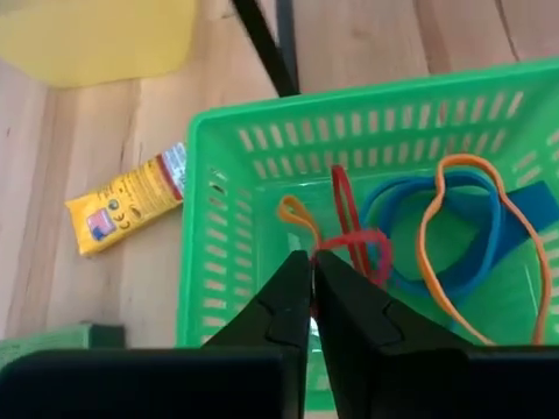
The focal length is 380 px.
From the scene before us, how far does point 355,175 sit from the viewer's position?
194 millimetres

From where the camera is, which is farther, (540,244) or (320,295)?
(540,244)

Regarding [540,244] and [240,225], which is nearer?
[540,244]

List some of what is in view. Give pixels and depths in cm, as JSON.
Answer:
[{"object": "yellow packet", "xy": [127, 204], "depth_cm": 19.7}, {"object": "green slotted basket", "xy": [214, 233], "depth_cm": 15.8}]

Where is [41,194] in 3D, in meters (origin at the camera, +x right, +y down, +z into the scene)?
(-0.150, -0.009, 0.238)

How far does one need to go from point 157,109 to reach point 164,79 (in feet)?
0.074

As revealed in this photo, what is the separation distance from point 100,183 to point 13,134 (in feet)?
0.286

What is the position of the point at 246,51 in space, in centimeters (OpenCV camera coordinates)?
(-2.1, -10.0, 24.0)

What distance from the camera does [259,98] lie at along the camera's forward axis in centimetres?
22.6

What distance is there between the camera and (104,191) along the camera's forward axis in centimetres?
20.0

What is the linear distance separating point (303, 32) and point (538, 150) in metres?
0.150

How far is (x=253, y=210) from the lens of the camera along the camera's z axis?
0.197 m

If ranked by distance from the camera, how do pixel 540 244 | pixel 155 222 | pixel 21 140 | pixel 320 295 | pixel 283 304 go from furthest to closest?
pixel 21 140 > pixel 155 222 > pixel 540 244 > pixel 320 295 > pixel 283 304

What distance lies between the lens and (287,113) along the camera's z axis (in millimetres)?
156

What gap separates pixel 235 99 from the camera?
23.0cm

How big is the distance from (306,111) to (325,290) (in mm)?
88

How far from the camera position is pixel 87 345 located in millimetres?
170

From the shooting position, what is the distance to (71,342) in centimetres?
17.1
